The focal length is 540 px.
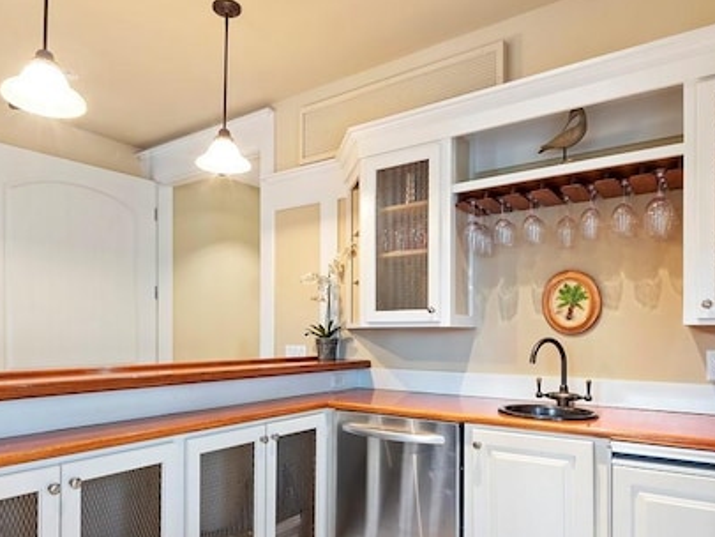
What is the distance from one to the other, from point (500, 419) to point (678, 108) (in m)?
1.48

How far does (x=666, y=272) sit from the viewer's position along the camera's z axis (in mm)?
2337

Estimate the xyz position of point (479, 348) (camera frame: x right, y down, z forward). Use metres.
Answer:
(0.62, 0.41, 2.77)

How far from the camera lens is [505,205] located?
8.76ft

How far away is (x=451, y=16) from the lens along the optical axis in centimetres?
282

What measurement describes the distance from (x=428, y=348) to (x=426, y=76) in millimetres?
1491

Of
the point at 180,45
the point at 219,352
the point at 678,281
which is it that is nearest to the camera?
the point at 678,281

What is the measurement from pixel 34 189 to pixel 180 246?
117 centimetres

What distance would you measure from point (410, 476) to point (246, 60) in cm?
242

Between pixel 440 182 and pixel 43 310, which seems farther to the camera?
pixel 43 310

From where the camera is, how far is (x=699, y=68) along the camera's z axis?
6.74ft

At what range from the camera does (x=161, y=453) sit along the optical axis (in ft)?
5.60

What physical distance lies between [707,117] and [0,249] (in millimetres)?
3751

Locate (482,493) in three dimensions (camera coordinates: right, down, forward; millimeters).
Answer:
(477, 862, 2037)

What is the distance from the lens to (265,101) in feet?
12.1

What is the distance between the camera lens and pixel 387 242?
9.12 feet

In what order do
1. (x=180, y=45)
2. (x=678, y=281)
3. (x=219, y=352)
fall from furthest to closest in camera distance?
(x=219, y=352), (x=180, y=45), (x=678, y=281)

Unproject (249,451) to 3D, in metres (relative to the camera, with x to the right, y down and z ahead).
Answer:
(-0.42, 0.71, 2.03)

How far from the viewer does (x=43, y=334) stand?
3.48 metres

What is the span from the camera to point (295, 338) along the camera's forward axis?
345cm

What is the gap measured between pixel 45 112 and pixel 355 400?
5.71ft

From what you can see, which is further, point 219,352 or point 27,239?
point 219,352

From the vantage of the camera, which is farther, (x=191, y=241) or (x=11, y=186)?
(x=191, y=241)
